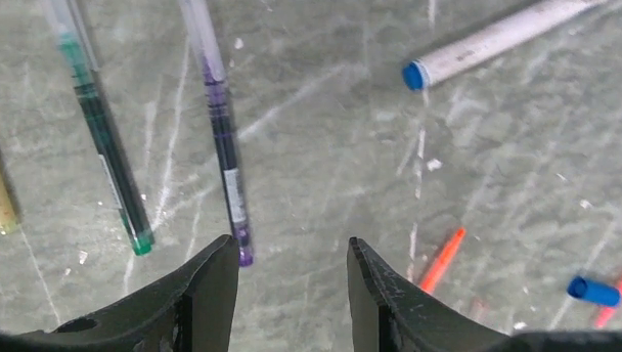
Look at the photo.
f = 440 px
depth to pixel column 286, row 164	0.245 m
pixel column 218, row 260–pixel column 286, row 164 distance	0.132 m
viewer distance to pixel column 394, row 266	0.275 m
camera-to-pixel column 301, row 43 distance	0.228 m
